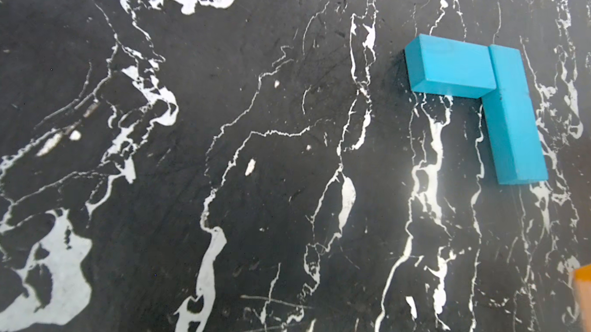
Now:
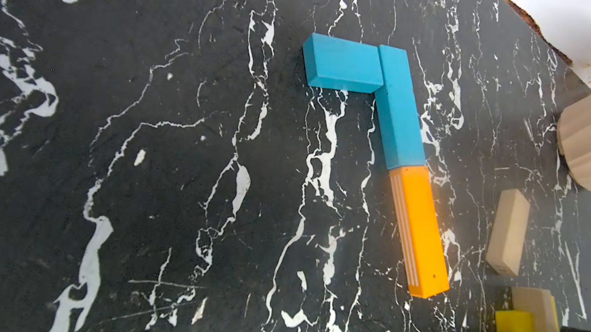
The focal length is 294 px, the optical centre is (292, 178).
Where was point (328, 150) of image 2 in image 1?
[435, 161]
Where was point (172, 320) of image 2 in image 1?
out of view
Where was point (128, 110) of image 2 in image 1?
[239, 119]
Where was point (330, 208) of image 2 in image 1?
[438, 227]
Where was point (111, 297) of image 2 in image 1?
[225, 312]
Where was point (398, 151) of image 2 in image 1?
[516, 163]
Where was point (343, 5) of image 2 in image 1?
[444, 4]
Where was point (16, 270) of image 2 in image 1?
[142, 278]
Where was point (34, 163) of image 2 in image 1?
[158, 171]
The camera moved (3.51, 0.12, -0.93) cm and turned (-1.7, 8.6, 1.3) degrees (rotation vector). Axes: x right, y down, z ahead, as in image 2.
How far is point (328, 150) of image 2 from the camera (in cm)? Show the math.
Same point in image 1: (435, 161)
Lens distortion: small
Corrected for the turn = (435, 161) rotated by (1.7, -8.6, -1.3) degrees = (384, 151)
Shift in x = 384 - 328 = 56 px
Pixels from centre = 384 - 292 = 92 px
Depth = (focal length * move right - pixels from centre * move ahead) / shift = (294 * 3.51 - 92 * (-0.93)) / 56 = (1031.94 - (-85.56)) / 56 = 1117.5 / 56 = 20.0 cm
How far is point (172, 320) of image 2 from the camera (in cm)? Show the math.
Same point in image 1: out of view, so can't triangulate
Depth by eye ~ 14.2 cm
